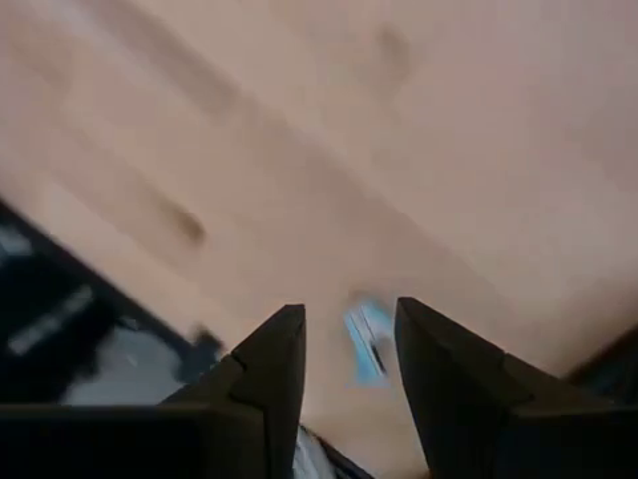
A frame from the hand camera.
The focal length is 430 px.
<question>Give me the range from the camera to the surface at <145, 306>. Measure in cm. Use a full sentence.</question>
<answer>The depth of the surface at <145, 306> is 34.9 cm.</answer>
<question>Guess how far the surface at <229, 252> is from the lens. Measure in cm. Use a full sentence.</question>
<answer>The range from the camera to the surface at <229, 252> is 31.3 cm.</answer>
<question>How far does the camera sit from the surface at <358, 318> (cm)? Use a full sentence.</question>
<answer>Seen from the camera, the surface at <358, 318> lies at a depth of 30.9 cm.</answer>
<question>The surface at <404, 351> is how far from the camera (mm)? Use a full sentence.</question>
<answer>The surface at <404, 351> lies at roughly 96 mm from the camera.</answer>
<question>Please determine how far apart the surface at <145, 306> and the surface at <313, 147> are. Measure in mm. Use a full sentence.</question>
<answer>In the real scene, the surface at <145, 306> and the surface at <313, 147> are separated by 197 mm, point to point.</answer>
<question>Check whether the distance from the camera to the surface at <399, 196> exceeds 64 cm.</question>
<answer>No.</answer>
